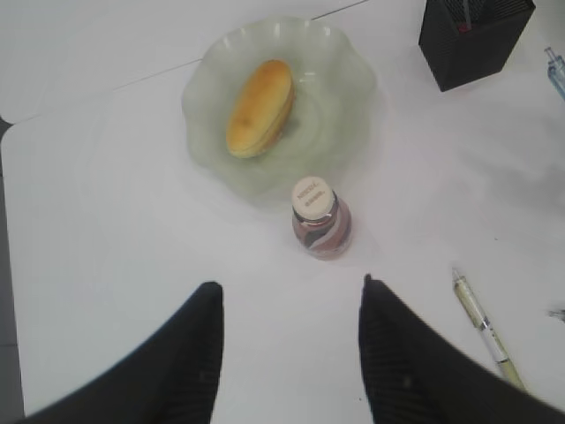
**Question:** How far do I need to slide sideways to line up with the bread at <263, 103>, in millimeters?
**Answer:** 26 mm left.

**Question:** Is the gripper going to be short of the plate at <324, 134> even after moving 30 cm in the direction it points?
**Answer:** Yes.

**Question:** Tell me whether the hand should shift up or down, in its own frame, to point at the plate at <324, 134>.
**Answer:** Down.

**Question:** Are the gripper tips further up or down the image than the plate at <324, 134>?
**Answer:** Down.

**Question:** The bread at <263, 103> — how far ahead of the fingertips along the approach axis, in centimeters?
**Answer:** Around 37.3 cm.

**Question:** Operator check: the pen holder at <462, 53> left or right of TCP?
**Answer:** Right.

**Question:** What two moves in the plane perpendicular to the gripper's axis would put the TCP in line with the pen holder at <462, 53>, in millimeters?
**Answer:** 174 mm right / 50 mm up.

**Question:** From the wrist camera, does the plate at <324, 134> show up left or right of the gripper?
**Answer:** Right.

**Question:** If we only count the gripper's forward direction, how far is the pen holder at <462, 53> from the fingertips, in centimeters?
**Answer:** Around 35.9 cm.

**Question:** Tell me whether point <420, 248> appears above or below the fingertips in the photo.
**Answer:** Above.

